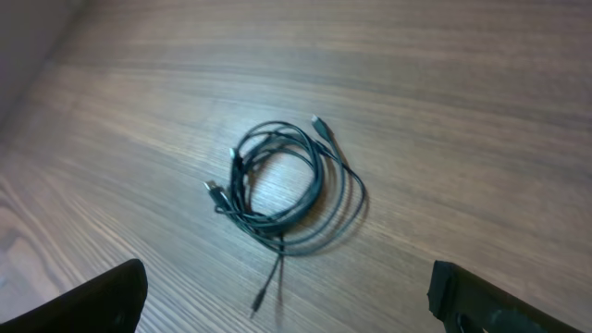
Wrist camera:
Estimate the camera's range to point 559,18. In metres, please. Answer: The depth is 0.291 m.
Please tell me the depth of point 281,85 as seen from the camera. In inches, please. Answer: 15.8 in, roughly.
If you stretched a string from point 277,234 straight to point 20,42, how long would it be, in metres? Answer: They're about 0.837 m apart.
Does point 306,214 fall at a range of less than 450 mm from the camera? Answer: yes
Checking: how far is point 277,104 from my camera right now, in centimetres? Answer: I'd say 39.4 cm.
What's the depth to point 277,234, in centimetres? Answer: 32.7 cm.
